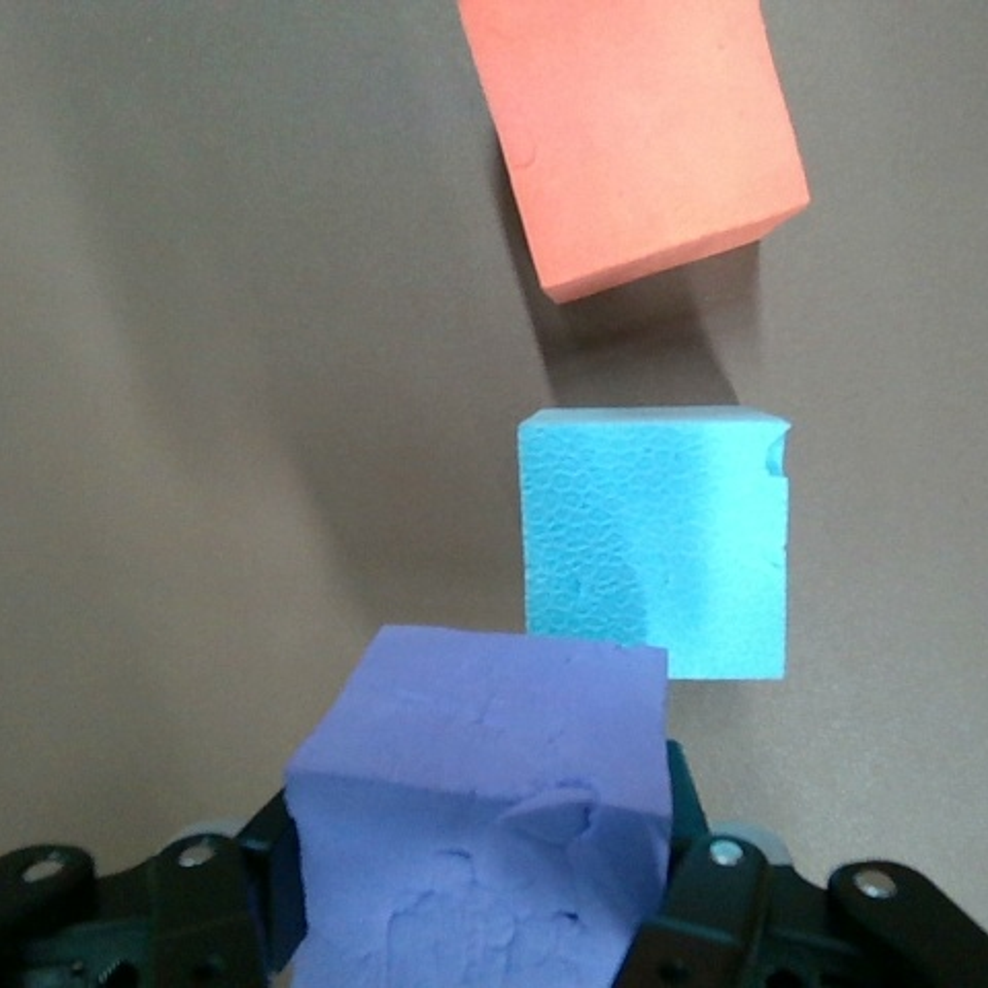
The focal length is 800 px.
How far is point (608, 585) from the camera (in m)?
0.179
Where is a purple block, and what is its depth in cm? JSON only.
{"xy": [482, 791], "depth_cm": 12.2}
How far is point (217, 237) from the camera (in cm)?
23.3
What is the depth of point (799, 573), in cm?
23.7
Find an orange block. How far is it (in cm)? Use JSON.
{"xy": [641, 122], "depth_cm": 16.3}
